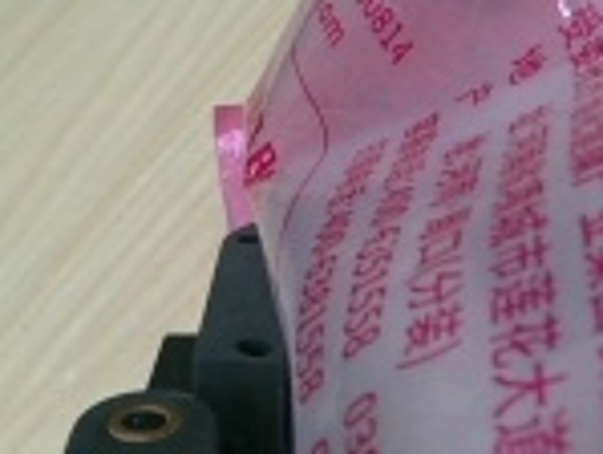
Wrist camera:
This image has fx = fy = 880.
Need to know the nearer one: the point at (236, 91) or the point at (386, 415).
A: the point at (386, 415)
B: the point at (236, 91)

A

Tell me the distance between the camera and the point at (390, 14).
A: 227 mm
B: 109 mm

B

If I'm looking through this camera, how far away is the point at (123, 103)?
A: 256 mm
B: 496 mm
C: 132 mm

A

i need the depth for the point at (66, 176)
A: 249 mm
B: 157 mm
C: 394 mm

A

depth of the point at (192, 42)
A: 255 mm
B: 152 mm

A

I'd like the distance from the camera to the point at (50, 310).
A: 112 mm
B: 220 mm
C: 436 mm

B

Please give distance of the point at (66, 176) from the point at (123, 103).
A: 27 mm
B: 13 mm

A

